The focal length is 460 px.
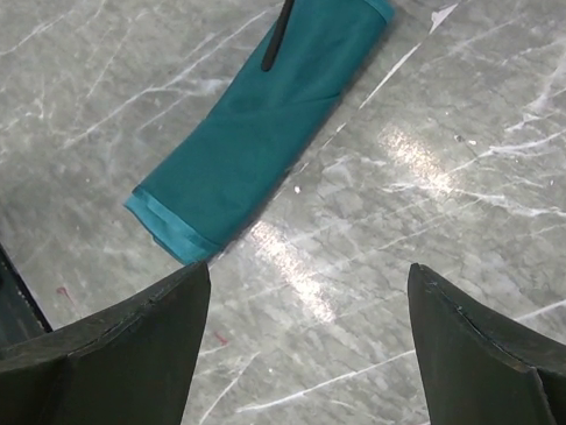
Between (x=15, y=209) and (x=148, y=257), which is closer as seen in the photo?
(x=148, y=257)

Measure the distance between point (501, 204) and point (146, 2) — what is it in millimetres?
358

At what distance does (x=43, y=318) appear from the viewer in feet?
1.444

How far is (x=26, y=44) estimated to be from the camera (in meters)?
0.494

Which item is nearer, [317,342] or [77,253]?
[317,342]

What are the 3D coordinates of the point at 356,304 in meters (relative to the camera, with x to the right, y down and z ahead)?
(0.053, 0.065, 0.321)

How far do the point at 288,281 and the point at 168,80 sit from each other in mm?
209

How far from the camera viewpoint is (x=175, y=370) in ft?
0.389

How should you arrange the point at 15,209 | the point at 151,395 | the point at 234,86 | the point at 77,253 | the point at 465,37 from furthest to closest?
the point at 15,209, the point at 77,253, the point at 234,86, the point at 465,37, the point at 151,395

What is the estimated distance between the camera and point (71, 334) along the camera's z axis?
9.1 centimetres

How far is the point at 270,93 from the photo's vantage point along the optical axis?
347 mm

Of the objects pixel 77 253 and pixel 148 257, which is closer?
pixel 148 257

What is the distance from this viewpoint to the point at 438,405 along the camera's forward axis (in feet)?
0.350

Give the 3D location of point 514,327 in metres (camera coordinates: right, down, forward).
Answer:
(0.046, 0.023, 0.087)

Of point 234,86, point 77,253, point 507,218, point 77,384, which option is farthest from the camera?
point 77,253

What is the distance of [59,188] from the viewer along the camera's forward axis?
450mm

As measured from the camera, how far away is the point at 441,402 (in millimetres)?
103

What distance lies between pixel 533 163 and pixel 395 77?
0.114 metres

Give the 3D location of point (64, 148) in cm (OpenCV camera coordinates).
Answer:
(-20.7, -6.1, 45.4)

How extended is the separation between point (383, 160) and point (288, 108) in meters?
0.080

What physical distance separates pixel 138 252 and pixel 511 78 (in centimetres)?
32.3

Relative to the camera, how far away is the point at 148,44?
42.6 centimetres

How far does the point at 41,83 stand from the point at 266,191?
0.284 meters
